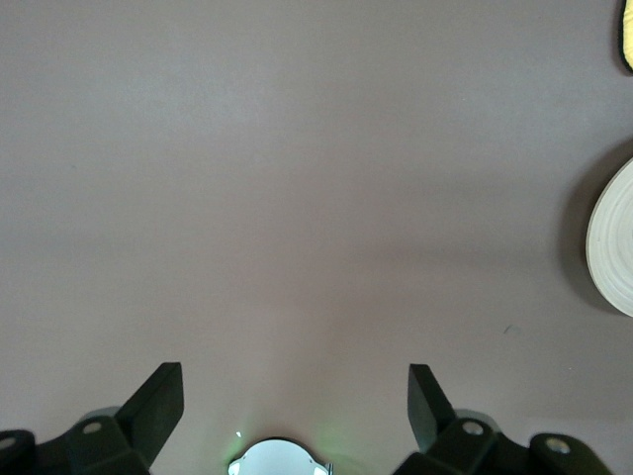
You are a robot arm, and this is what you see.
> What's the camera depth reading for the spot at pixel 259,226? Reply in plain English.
Somewhere near 607 millimeters.
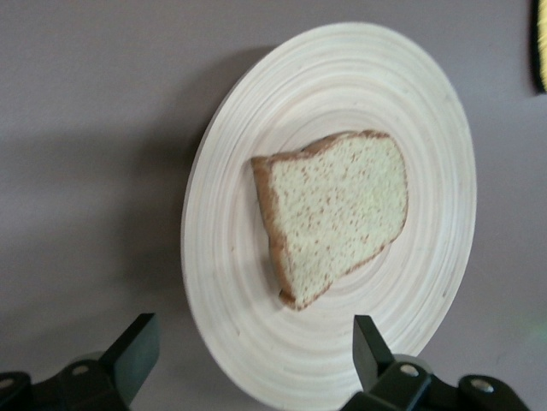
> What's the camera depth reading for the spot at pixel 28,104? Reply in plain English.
Somewhere near 176 millimeters.
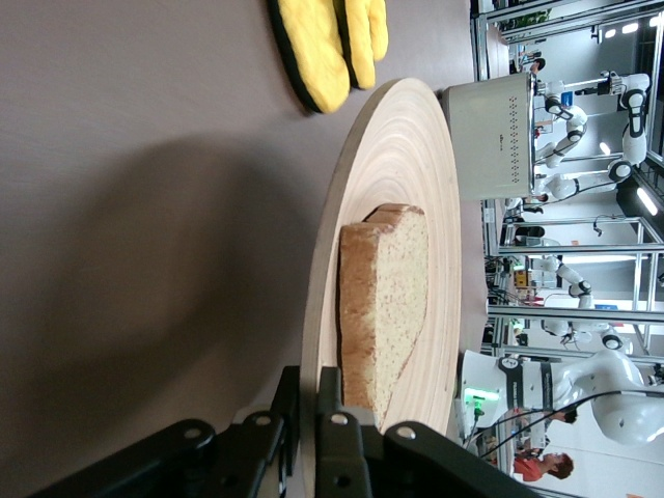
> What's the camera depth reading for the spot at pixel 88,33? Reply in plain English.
Somewhere near 177 millimeters.
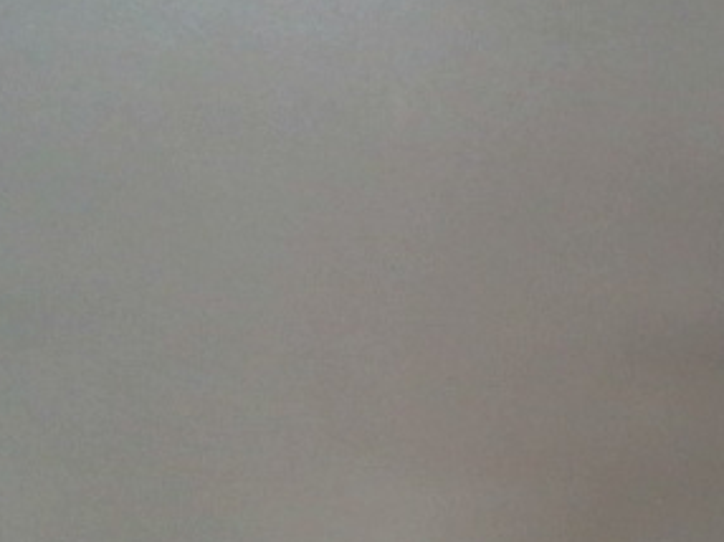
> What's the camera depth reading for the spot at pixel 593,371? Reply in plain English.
Somewhere near 606 millimeters.
